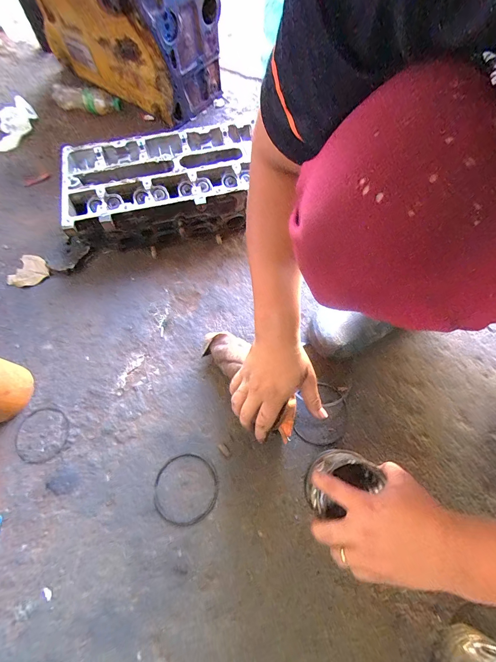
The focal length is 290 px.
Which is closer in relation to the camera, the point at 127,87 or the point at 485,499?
the point at 485,499

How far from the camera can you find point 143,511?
441 mm

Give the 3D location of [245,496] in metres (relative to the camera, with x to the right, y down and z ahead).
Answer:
(-0.003, 0.251, 0.445)

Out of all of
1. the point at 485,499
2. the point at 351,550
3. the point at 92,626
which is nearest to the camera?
the point at 351,550

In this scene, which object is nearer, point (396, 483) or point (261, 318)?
point (396, 483)

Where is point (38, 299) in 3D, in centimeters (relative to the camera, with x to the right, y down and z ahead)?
(-42.4, -6.3, 59.2)

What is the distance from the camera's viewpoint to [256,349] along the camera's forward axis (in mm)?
410

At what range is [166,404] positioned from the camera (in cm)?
50.5

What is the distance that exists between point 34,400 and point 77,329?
0.143 meters

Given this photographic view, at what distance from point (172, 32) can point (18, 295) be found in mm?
656

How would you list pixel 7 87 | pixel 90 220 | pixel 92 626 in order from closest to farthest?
pixel 92 626 → pixel 90 220 → pixel 7 87

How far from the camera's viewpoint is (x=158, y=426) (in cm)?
49.0

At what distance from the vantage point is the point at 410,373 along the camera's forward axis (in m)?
0.520

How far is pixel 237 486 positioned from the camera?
1.476ft

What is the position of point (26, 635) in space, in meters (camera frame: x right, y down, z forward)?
(-0.294, 0.404, 0.388)

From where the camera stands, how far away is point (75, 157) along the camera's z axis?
589mm

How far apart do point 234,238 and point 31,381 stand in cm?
47.5

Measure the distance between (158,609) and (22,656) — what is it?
178 millimetres

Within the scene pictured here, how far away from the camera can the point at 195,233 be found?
1.997 feet

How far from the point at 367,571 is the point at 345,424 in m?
0.209

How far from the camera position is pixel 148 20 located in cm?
56.9

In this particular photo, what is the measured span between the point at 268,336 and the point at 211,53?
2.599 feet
